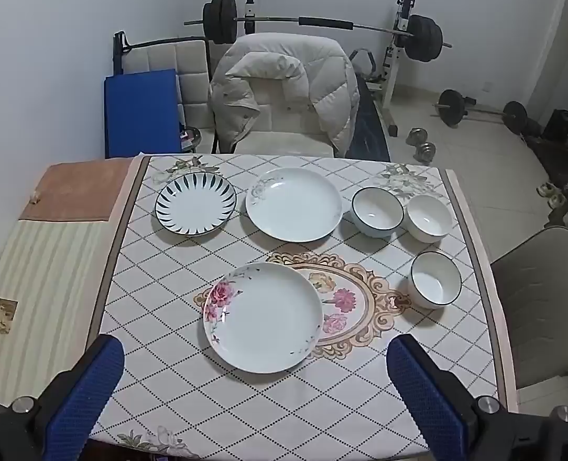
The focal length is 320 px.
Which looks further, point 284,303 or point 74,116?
point 74,116

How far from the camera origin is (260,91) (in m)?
1.181

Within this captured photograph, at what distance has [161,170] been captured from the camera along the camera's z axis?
2.507 ft

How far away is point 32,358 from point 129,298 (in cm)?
25.6

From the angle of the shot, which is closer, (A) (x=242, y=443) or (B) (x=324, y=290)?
(A) (x=242, y=443)

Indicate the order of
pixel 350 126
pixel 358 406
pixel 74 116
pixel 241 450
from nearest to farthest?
pixel 241 450
pixel 358 406
pixel 74 116
pixel 350 126

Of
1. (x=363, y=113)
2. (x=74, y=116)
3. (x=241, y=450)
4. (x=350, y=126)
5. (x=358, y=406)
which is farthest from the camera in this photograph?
(x=363, y=113)

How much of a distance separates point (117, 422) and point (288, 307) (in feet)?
1.220

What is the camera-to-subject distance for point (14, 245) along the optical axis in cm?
60.4

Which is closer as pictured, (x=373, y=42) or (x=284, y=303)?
(x=284, y=303)

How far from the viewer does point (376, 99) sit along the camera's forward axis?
86.77 inches

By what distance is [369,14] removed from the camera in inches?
73.14

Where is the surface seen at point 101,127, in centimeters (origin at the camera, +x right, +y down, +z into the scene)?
(-69.2, -40.9, 105.5)

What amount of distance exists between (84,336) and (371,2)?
242.4 cm

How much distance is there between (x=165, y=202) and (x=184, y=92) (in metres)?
0.741

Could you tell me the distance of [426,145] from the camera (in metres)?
1.863

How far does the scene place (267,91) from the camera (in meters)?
1.185

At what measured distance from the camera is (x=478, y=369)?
0.506m

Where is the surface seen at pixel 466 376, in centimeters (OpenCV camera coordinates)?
(35.7, 27.1, 49.8)

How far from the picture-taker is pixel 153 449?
403mm

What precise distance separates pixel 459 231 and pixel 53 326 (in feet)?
3.036

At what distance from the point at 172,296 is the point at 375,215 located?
46.1 centimetres

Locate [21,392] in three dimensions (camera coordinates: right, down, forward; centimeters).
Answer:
(-50.8, 31.8, 41.3)
